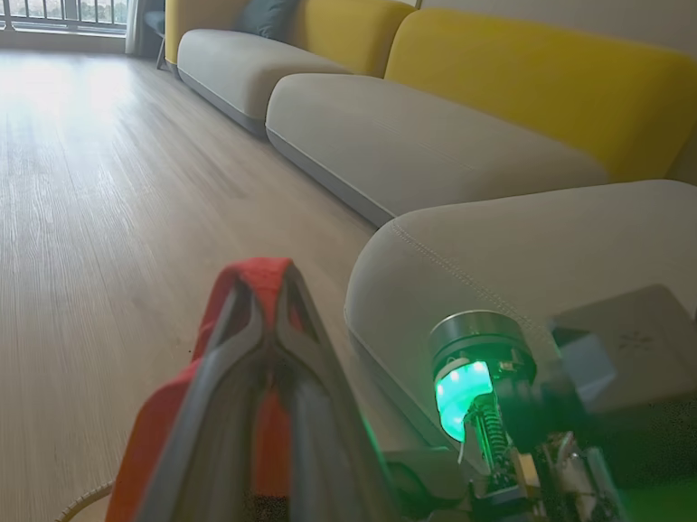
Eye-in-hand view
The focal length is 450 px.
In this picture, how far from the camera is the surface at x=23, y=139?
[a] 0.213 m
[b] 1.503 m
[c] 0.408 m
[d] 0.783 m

[b] 1.503 m

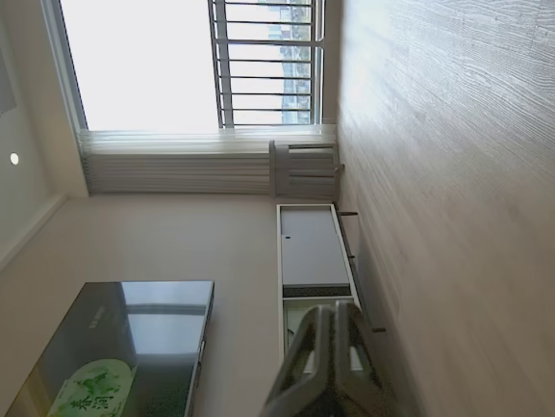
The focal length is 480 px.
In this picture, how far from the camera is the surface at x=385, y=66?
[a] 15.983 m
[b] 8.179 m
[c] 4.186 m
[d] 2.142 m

[d] 2.142 m

